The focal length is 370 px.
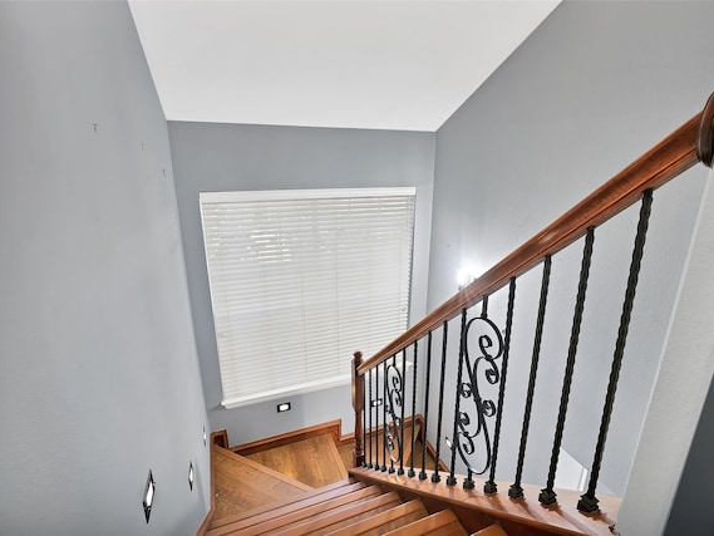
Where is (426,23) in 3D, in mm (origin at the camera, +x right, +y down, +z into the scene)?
(402, -1419, 2126)

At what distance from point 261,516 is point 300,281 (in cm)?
190

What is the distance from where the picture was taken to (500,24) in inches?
86.6

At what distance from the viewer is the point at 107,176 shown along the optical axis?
1.31 meters

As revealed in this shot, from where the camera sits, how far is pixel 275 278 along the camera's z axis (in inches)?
138

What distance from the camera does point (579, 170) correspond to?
2.01m

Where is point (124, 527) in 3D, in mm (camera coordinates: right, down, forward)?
(-735, 824, 1191)

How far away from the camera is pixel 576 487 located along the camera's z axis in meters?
2.36

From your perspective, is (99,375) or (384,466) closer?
(99,375)

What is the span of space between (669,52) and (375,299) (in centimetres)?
292

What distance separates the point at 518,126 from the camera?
2.44m

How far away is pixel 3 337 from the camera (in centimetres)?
69

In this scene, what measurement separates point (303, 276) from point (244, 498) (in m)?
1.99

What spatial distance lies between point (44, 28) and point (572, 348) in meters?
1.54

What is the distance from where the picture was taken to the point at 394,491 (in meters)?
1.87

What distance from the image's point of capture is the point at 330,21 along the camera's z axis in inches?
81.2

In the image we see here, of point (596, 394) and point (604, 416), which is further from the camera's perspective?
point (596, 394)

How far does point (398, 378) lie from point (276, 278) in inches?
72.8

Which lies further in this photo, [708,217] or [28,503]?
[28,503]

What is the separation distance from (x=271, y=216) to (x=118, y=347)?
216 cm

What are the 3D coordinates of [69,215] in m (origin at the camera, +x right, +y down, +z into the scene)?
(-0.76, -0.14, 1.00)

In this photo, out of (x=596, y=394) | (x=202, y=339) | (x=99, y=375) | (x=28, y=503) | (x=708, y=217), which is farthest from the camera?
(x=202, y=339)

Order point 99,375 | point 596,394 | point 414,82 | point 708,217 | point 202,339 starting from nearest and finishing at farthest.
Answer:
point 708,217
point 99,375
point 596,394
point 414,82
point 202,339
